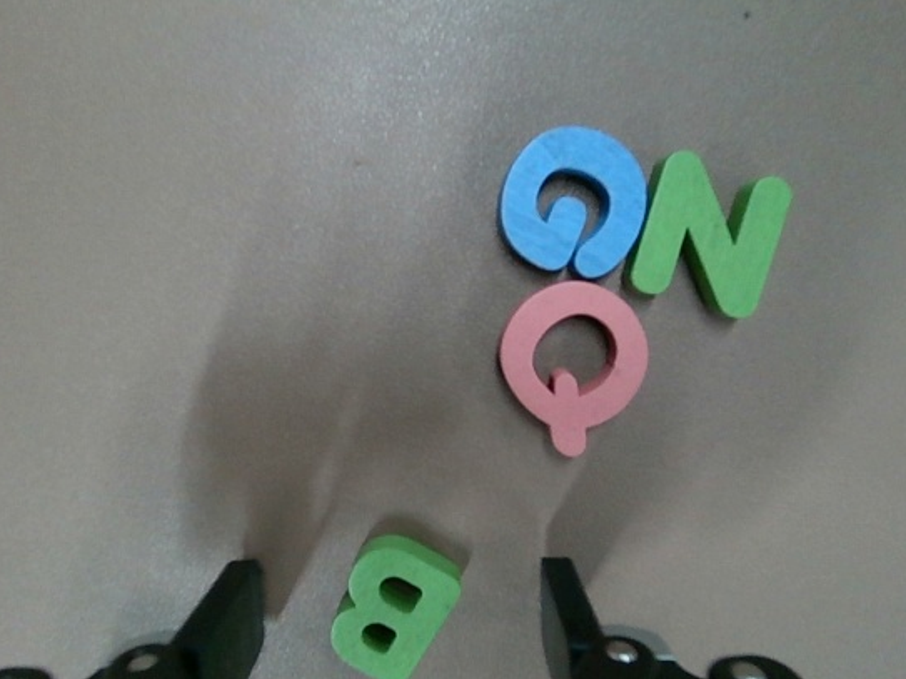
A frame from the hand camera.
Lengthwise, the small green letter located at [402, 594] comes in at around 1.3 in.
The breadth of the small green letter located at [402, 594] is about 0.9 in.
